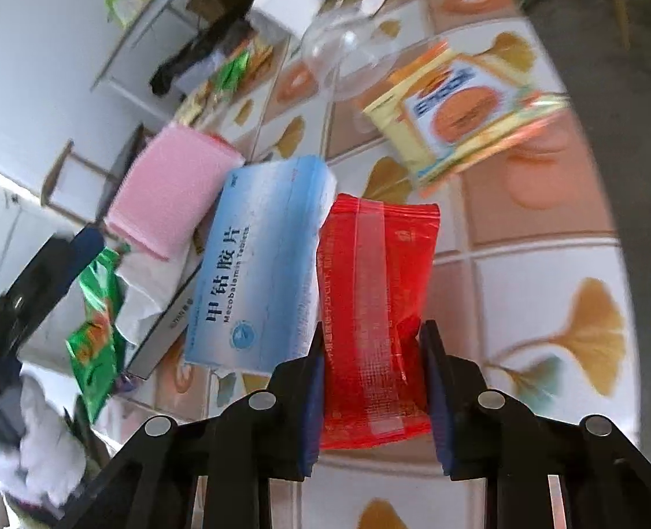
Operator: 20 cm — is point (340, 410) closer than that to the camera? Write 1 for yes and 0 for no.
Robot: 1
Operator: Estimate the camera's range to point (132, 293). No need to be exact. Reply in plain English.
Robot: Judging by eye, point (132, 293) is 26 cm from the camera.
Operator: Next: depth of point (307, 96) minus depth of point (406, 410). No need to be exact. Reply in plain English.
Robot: Relative to point (406, 410), point (307, 96) is further back by 21 cm.
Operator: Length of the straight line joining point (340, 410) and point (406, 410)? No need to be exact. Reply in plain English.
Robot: The vector from point (340, 410) to point (406, 410) has a length of 2 cm.
